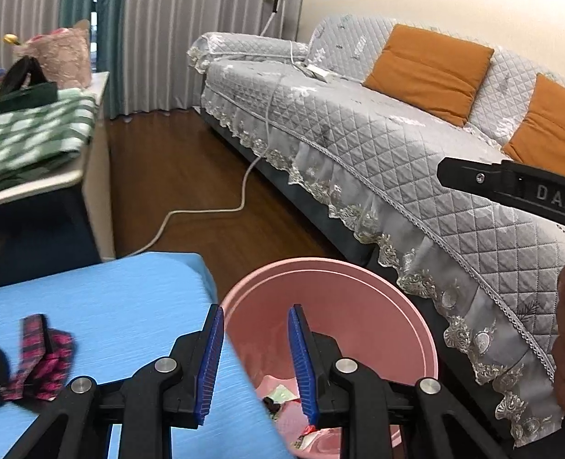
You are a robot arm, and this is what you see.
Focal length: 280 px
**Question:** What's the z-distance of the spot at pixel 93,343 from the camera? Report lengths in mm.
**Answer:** 176 mm

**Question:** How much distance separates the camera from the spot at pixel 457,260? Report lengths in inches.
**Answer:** 16.9 in

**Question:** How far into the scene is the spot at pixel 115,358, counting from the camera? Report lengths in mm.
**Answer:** 172 mm

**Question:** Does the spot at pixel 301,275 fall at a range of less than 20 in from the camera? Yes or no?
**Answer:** yes

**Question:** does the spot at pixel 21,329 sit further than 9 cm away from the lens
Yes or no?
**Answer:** yes

